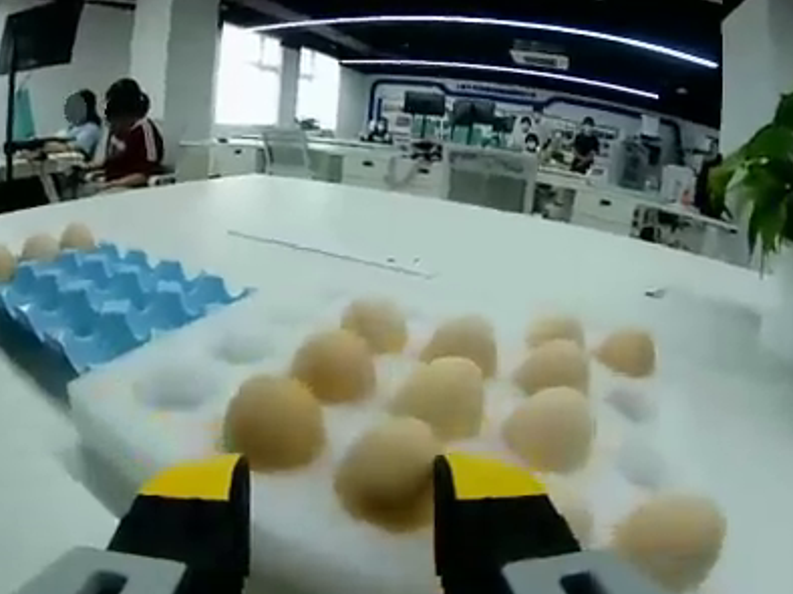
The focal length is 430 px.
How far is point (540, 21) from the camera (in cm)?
401.5
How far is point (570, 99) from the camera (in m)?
5.213
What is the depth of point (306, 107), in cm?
593.0
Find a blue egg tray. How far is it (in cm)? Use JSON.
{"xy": [115, 305], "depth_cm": 24.3}
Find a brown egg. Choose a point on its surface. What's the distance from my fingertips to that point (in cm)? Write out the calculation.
Where the fingertips would meet: pixel (377, 434), depth ≈ 12.8 cm
Brown egg: pixel (333, 365), depth ≈ 18.8 cm
Forward = object depth - fingertip depth = 18.8 - 12.8 = 6.0 cm
Right of the fingertips ≈ -1.6 cm
Down from the fingertips ≈ -0.8 cm
Total distance = √(forward² + right² + down²) = √(6.0² + (-1.6)² + (-0.8)²) = 6.3 cm
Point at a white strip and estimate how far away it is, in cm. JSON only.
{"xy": [397, 63], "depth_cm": 596.7}
